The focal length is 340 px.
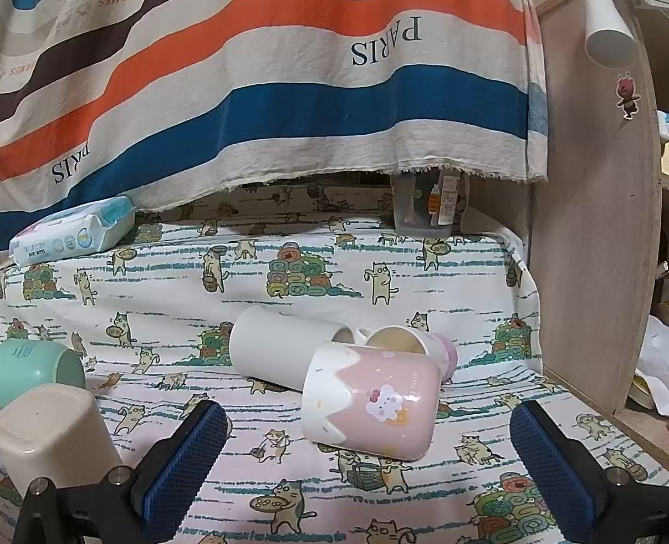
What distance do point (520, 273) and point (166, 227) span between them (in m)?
0.509

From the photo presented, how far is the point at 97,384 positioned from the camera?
0.334 meters

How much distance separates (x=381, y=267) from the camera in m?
0.404

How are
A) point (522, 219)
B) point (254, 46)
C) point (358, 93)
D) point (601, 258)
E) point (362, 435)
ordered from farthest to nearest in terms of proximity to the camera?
point (522, 219) > point (358, 93) > point (254, 46) > point (601, 258) > point (362, 435)

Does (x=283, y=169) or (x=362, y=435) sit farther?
(x=283, y=169)

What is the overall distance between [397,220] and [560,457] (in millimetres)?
374

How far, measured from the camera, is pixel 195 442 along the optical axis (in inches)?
3.17

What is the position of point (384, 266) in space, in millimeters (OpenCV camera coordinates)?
(59, -7, 404)

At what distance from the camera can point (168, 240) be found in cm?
44.5

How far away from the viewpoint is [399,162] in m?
0.346

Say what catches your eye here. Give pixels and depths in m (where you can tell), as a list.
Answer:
- white cup [281,345]: 0.322 m
- pink cup [373,409]: 0.211 m
- beige cup [50,443]

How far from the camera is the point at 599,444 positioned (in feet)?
0.674

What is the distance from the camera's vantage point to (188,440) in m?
0.079

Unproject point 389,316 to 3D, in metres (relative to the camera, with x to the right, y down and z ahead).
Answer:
(0.068, 0.055, 0.414)

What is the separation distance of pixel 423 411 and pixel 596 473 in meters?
0.159

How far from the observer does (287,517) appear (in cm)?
17.7

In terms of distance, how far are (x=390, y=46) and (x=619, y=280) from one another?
360 millimetres

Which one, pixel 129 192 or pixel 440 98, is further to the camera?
pixel 129 192
